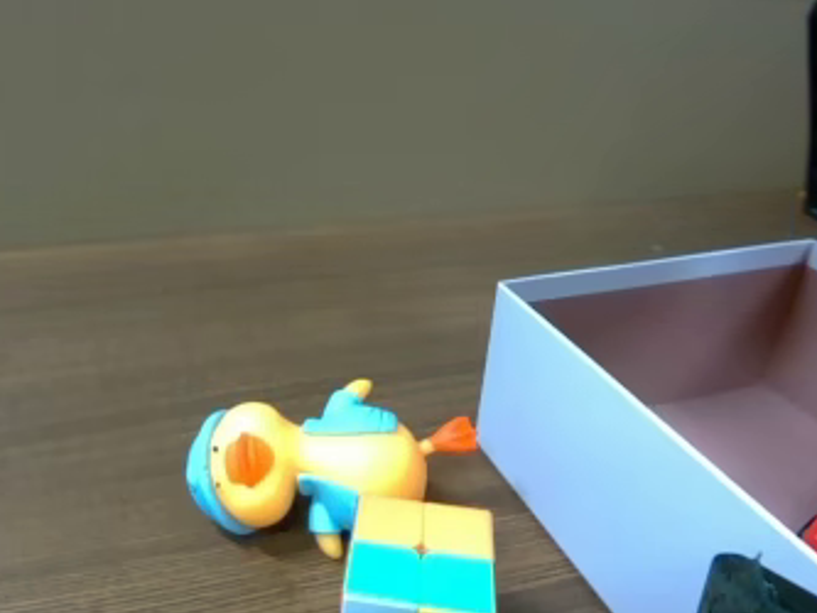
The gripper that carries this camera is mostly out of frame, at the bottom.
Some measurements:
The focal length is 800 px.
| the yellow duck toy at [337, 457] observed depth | 12.9 inches |
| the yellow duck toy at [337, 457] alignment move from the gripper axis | 0.3 inches right, 4.9 inches down |
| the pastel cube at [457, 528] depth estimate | 11.2 inches |
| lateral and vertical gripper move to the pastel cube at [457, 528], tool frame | 1.9 inches right, 4.8 inches down |
